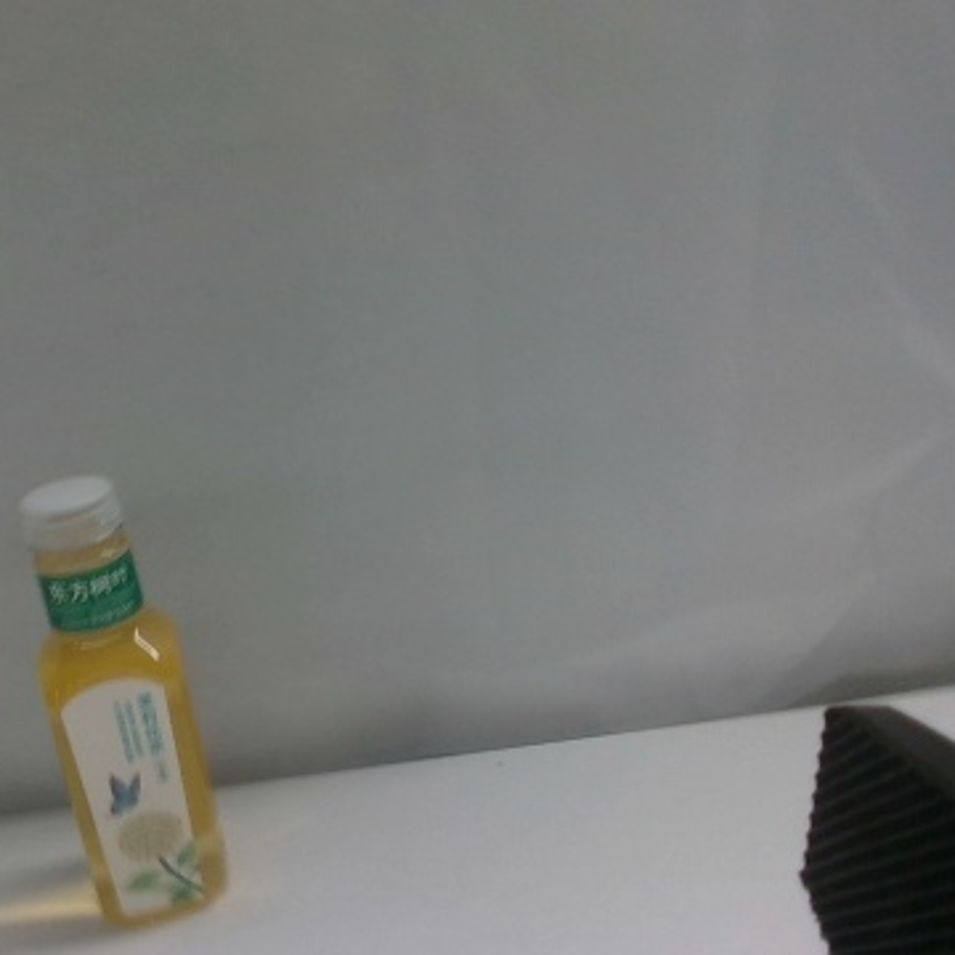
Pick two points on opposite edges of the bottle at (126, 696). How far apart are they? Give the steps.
Real span ≈ 5.9 cm
Opposite edges: (50, 713), (184, 684)
Span in the image = √((184 − 50)² + (713 − 684)²) = 137 px
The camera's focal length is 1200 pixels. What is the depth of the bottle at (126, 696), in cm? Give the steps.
Depth = focal length × real span ÷ span in the image = 1200 × 5.9 ÷ 137 = 51.7 cm
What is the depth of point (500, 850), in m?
0.570
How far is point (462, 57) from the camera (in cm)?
54.1
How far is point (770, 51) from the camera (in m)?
0.551
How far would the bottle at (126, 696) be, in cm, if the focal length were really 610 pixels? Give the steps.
Depth = focal length × real span ÷ span in the image = 610 × 5.9 ÷ 137 = 26.3 cm
